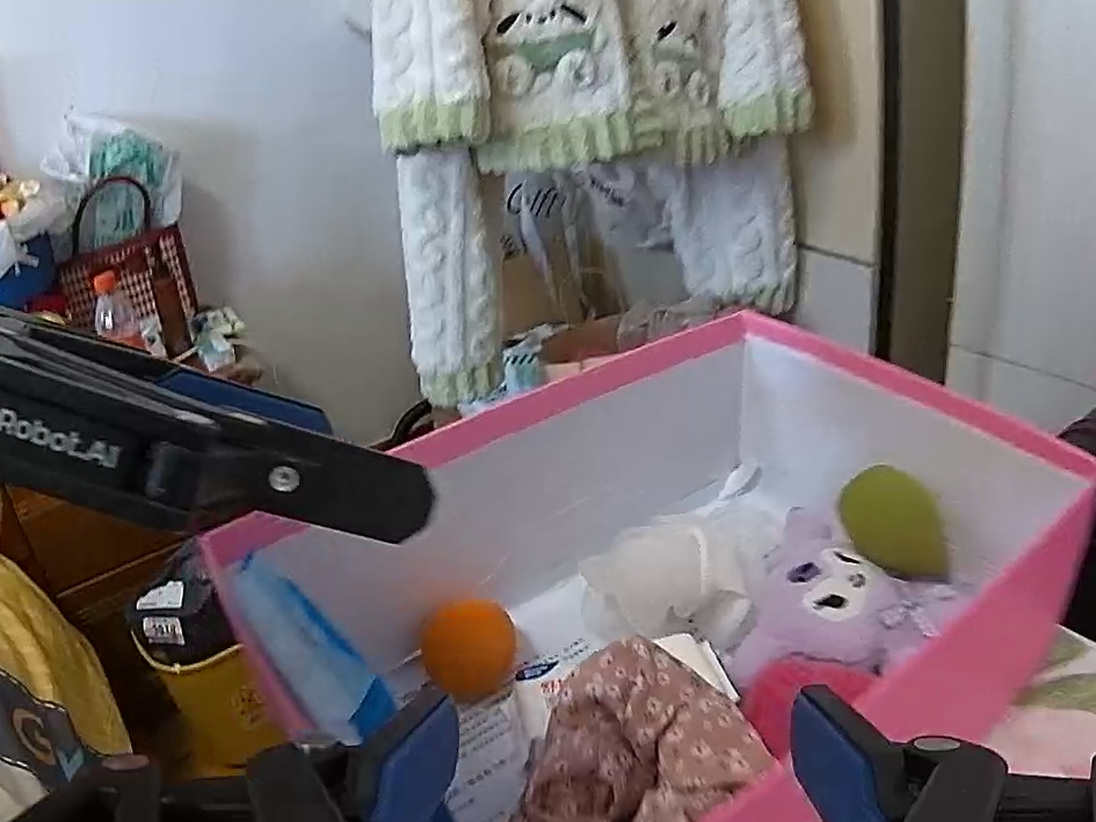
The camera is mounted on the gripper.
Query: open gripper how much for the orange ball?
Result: around 4.1cm
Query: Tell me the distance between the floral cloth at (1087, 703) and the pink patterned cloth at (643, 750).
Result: around 20.6cm
